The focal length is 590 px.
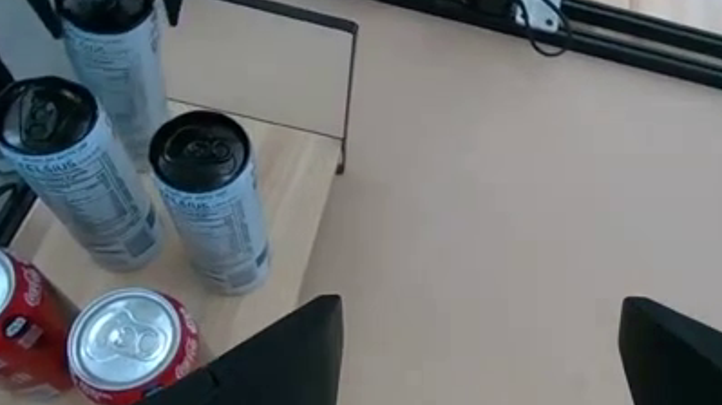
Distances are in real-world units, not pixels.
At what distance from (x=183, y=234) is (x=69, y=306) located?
3.28 inches

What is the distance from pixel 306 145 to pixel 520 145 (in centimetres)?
22.7

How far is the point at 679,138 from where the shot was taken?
624 mm

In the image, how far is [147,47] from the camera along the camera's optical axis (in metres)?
0.408

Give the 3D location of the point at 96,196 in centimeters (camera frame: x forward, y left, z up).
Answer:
(36.5, 15.4, 0.3)

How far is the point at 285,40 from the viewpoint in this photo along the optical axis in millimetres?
650

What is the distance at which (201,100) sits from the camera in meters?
0.598

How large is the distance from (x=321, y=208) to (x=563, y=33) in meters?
0.381

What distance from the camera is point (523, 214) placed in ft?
1.838

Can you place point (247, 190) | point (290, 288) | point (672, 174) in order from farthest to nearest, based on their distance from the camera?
point (672, 174), point (290, 288), point (247, 190)

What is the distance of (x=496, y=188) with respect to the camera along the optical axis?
0.573 meters

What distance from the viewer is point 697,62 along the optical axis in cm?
67.1

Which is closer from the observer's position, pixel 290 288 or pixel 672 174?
pixel 290 288

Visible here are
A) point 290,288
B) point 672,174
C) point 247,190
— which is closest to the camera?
point 247,190

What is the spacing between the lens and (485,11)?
0.667 m

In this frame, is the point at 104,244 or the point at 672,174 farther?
the point at 672,174

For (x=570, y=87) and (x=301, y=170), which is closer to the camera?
(x=301, y=170)

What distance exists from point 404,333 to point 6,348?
27.9 centimetres

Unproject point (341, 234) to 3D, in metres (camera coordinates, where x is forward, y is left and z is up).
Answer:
(0.536, 0.016, -0.029)

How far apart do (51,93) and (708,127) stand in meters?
0.638

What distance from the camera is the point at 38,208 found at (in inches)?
20.19

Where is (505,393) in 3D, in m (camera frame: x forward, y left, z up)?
(0.468, -0.119, -0.157)

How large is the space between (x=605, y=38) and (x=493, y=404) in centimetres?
45.7
